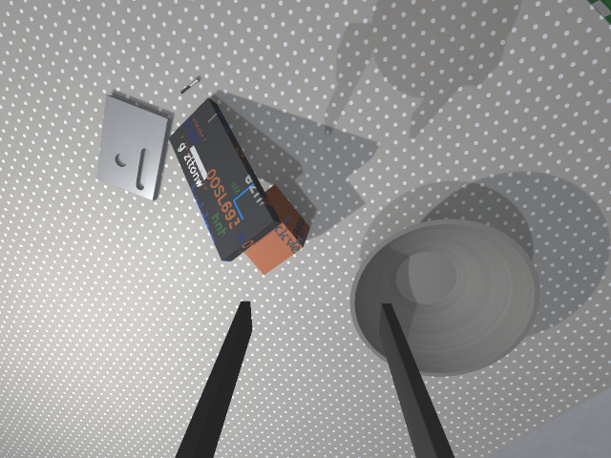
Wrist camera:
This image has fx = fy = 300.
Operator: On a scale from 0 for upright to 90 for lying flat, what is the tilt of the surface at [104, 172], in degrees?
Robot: 90°.
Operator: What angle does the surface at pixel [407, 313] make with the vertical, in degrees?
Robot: 48°.
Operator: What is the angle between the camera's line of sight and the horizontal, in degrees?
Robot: 70°.
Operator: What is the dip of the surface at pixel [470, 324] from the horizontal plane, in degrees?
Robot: 46°.
